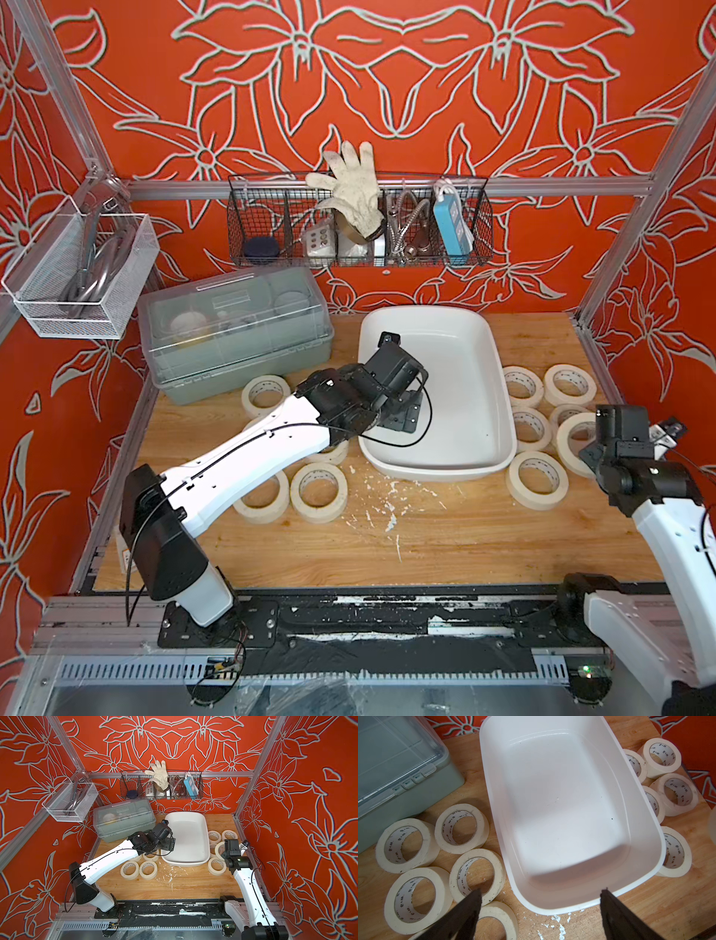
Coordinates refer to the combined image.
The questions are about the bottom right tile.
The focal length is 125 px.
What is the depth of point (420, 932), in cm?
25.0
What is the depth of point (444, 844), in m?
0.288
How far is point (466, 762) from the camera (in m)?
0.383
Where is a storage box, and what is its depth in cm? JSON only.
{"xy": [552, 797], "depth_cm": 36.3}
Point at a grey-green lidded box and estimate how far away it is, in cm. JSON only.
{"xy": [396, 764], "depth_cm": 20.3}
